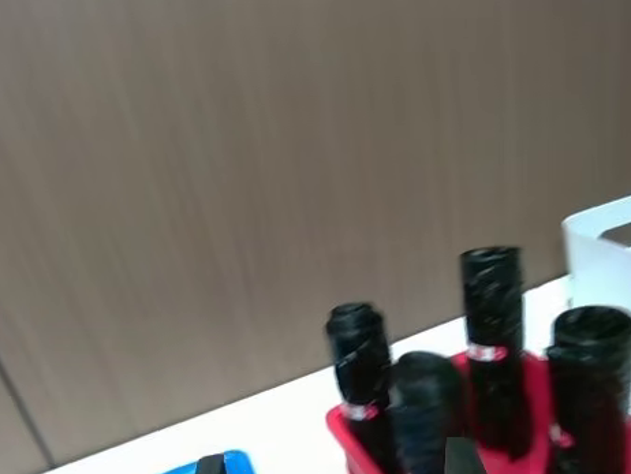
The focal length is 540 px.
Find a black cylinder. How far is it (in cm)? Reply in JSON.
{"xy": [492, 268], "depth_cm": 38.7}
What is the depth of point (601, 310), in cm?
30.9
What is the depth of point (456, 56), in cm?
53.8
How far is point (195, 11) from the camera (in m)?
0.44
